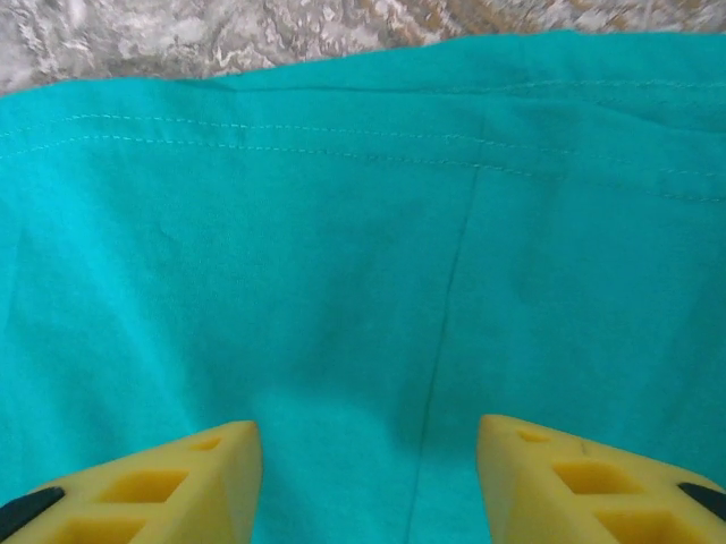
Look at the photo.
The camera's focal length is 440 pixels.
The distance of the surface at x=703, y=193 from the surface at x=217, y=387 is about five inches.
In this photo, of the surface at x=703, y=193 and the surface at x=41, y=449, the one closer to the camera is the surface at x=703, y=193.
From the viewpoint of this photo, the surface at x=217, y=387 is five inches away.
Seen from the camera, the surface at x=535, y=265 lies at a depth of four inches.
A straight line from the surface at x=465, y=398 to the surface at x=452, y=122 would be three inches long.
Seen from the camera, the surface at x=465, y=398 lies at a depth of five inches.
